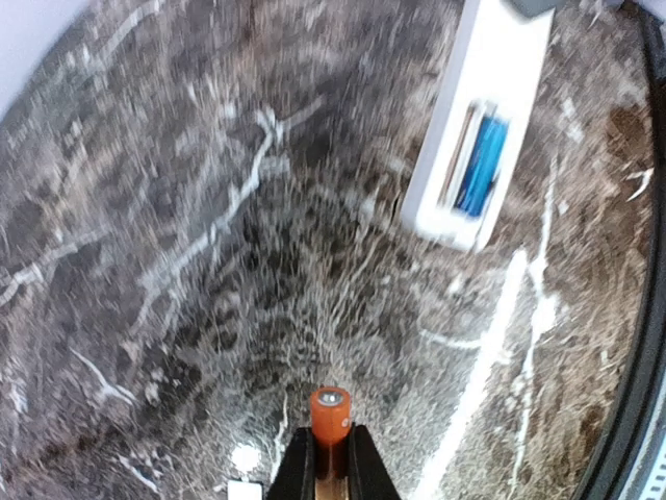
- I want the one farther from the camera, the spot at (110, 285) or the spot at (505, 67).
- The spot at (110, 285).
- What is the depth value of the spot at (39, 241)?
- 253 millimeters.
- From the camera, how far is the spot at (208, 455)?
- 211 millimeters.
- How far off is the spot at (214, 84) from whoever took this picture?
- 274 millimeters.
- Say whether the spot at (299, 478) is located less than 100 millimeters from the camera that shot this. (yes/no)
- Yes.
